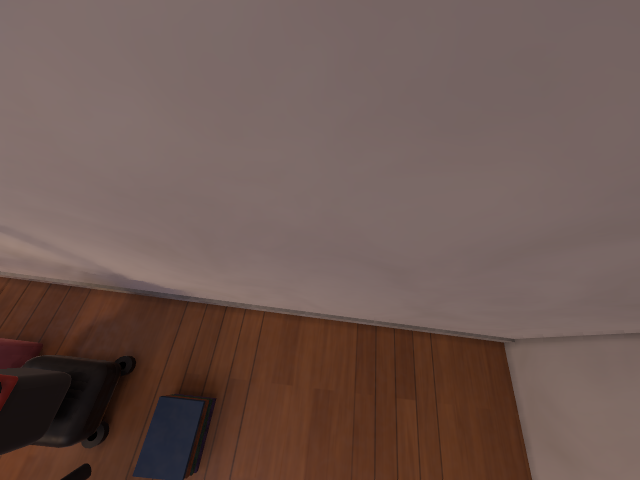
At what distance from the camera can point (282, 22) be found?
0.173 m

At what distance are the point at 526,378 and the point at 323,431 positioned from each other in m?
1.207

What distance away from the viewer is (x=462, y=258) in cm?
50.2

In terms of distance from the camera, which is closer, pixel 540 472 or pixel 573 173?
pixel 573 173

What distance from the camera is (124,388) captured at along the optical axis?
4.128 ft

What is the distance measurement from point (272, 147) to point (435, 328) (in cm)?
155.2

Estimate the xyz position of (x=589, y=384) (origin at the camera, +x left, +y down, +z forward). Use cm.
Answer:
(-123.2, 66.1, 107.1)

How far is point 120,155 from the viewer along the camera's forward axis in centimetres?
32.7

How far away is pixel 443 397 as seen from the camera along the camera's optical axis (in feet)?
4.527

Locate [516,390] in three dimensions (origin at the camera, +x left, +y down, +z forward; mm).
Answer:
(-1184, 907, 1413)

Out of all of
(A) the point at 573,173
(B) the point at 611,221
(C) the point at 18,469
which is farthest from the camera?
(C) the point at 18,469

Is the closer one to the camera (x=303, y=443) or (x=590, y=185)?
(x=590, y=185)

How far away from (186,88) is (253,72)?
7.4 centimetres

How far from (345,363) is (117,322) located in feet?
4.513

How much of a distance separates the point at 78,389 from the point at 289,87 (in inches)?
63.90

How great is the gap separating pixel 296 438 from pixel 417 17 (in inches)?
63.88

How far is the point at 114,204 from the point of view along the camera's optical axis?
1.507ft

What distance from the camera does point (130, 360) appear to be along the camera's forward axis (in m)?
1.284

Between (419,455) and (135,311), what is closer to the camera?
(419,455)

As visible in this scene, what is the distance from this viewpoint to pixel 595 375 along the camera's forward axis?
1055 millimetres

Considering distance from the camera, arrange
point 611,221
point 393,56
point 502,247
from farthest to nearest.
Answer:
point 502,247, point 611,221, point 393,56

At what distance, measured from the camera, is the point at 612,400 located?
0.988 m

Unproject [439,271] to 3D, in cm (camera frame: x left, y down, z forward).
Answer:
(-29.8, 7.9, 58.5)
